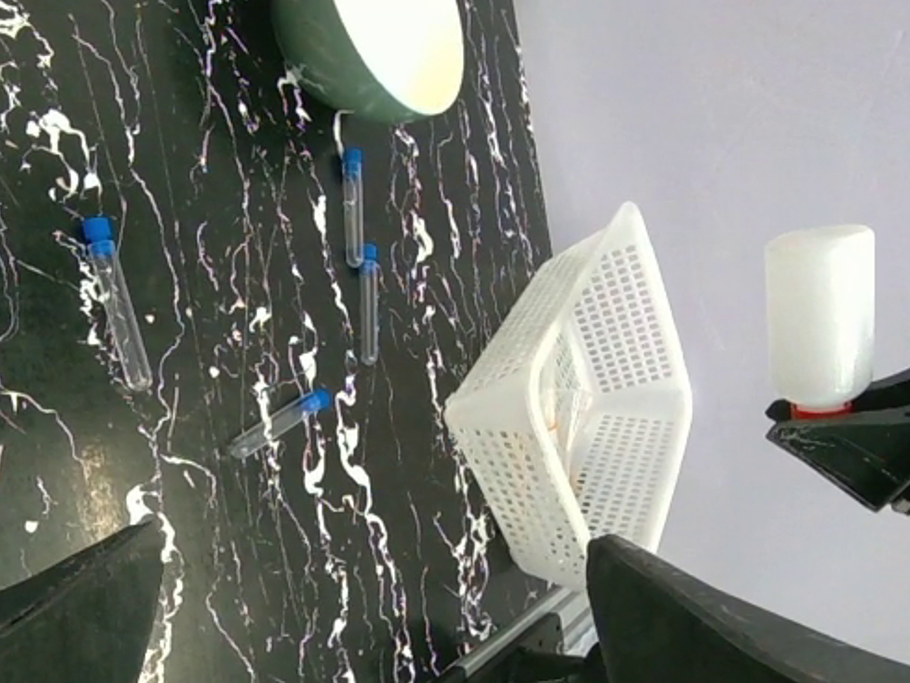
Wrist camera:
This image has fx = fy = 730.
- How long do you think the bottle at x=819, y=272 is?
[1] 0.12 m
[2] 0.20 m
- 1
